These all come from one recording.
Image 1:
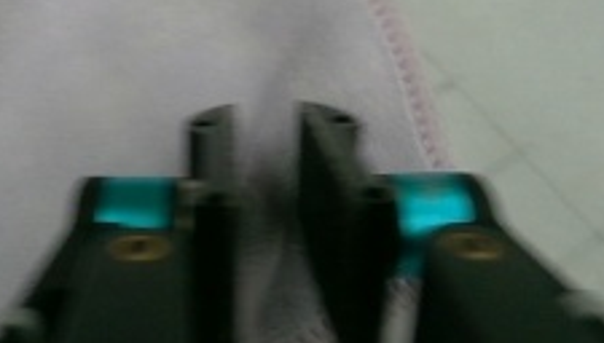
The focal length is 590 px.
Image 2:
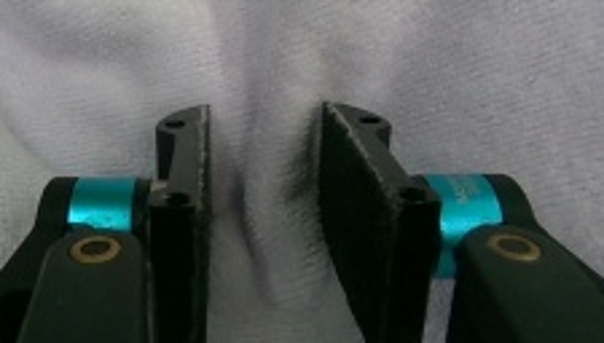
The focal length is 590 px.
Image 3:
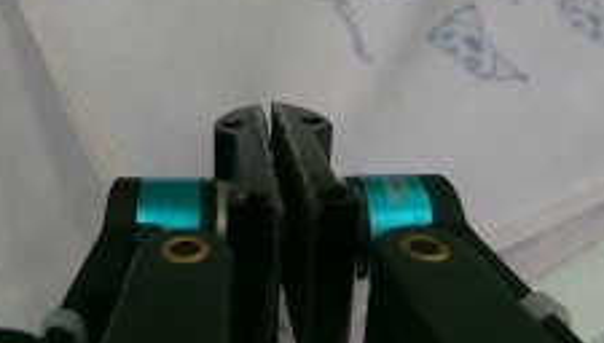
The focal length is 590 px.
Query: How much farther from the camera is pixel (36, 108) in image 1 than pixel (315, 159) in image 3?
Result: 3.6cm.
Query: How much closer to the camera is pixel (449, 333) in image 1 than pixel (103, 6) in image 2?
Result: 3.3cm.
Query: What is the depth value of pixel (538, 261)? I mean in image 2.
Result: ~6.9cm.
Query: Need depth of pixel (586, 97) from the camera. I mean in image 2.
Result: ~10.1cm.
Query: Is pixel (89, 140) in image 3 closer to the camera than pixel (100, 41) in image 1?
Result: No.
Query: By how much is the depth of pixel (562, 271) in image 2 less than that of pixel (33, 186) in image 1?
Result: 5.0cm.
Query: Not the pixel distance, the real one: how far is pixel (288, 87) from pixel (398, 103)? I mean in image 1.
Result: ~2.5cm.
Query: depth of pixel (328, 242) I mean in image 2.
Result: ~9.1cm.
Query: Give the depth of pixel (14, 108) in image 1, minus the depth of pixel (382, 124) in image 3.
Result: -5.8cm.
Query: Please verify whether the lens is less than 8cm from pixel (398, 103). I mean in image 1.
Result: No.
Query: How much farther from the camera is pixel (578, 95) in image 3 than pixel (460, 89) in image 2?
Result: 9.9cm.
